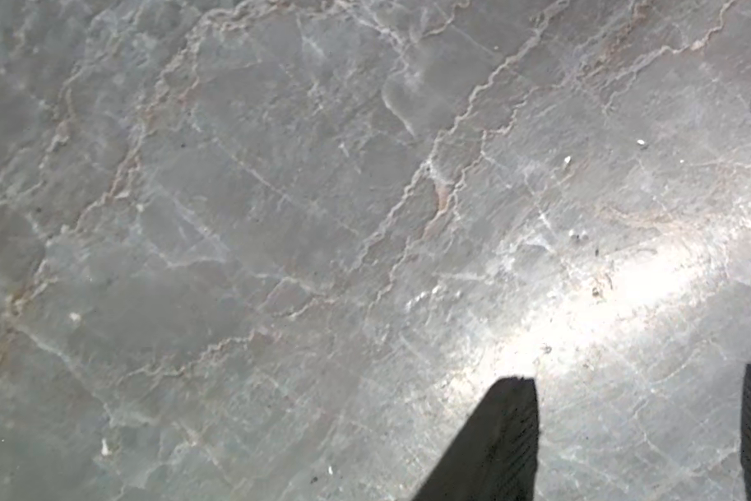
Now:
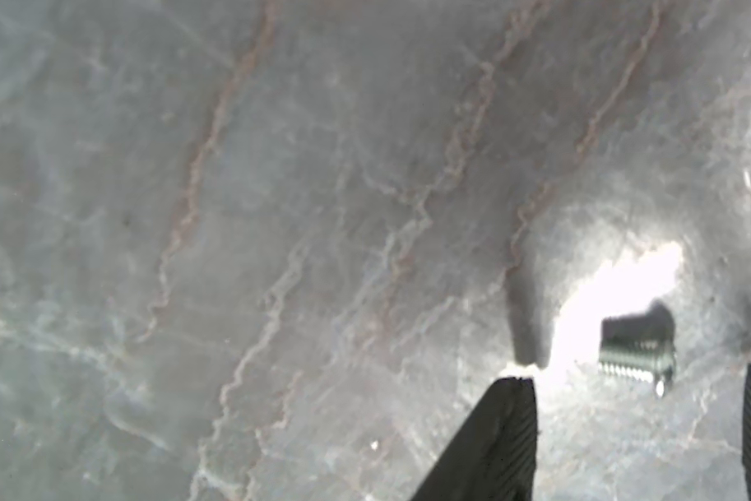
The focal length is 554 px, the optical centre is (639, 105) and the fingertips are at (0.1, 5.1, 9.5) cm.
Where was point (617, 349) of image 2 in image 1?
out of view
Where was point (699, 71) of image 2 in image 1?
out of view
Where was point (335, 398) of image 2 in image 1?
[552, 116]
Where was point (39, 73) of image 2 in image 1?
out of view
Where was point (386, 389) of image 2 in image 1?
[592, 116]
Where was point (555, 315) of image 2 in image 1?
[733, 78]
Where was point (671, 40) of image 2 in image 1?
out of view
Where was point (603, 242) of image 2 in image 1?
out of view
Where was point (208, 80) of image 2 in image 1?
out of view
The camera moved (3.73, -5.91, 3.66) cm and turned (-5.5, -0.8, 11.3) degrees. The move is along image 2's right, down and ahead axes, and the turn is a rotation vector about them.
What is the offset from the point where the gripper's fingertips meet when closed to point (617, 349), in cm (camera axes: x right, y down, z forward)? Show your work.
Same point in image 1: out of view, so can't triangulate
Depth by eye: about 10.3 cm
Right of the camera: about -0.4 cm
Down from the camera: about 4.2 cm
Offset = (right, down, depth) - fingertips = (-0.4, 4.2, 10.3) - (0.1, 5.1, 9.5) = (-0.5, -0.9, 0.8) cm
Between the fingers? maybe
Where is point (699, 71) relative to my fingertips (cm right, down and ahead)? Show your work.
Same point in image 1: out of view, so can't triangulate
Depth by eye: about 8.3 cm
Right of the camera = (x - centre x) * depth / focal length = (699 - 639) * 8.3 / 554 = 0.9 cm
Down from the camera = (y - centre y) * depth / focal length = (71 - 105) * 8.3 / 554 = -0.5 cm
Offset = (right, down, depth) - fingertips = (0.9, -0.5, 8.3) - (0.1, 5.1, 9.5) = (0.8, -5.6, -1.2) cm
Between the fingers? no
